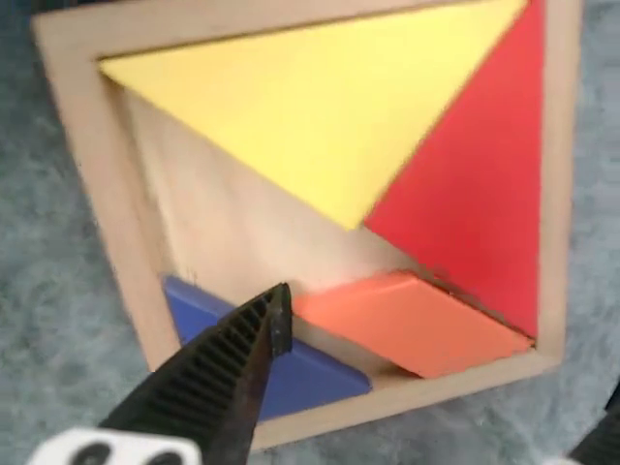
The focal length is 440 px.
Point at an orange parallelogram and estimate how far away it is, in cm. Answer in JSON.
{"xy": [417, 329], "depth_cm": 12.4}
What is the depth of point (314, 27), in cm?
9.7
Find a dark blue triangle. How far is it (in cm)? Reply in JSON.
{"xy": [310, 378], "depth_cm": 12.5}
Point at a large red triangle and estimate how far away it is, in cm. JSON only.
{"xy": [475, 203], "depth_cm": 11.7}
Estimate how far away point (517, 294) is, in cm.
12.9
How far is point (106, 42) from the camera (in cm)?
8.9
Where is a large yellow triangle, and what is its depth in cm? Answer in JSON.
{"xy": [321, 108], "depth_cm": 10.2}
